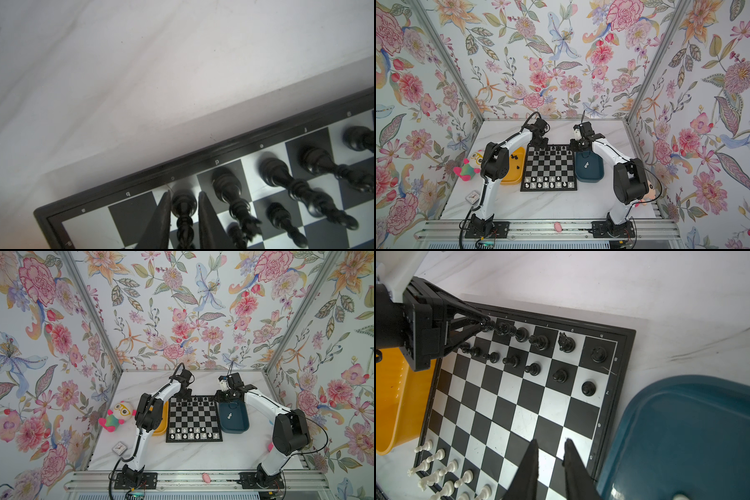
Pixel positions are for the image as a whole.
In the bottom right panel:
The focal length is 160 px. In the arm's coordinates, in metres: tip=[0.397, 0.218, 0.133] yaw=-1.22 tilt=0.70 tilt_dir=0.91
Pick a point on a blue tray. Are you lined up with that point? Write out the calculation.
Blue tray: pixel (697, 432)
Spot straight below the gripper: (582, 413)
Gap right in the image ≈ 0.108 m
Gap up in the image ≈ -0.012 m
Image right, in the arm's axes = (cos(yaw), sin(yaw)) = (cos(-1.22), sin(-1.22)) = (0.344, -0.939)
Image up, in the arm's axes = (-sin(yaw), cos(yaw)) = (0.939, 0.344)
Move = gap right × image right + gap up × image up = 0.108 × (0.344, -0.939) + (-0.012) × (0.939, 0.344) = (0.026, -0.106) m
Target = tip + move = (0.397, 0.218) + (0.026, -0.106) = (0.423, 0.112) m
Length of the move = √(0.026² + (-0.106)²) = 0.109 m
Lined up (within 0.02 m)? 0.109 ≥ 0.02, so no
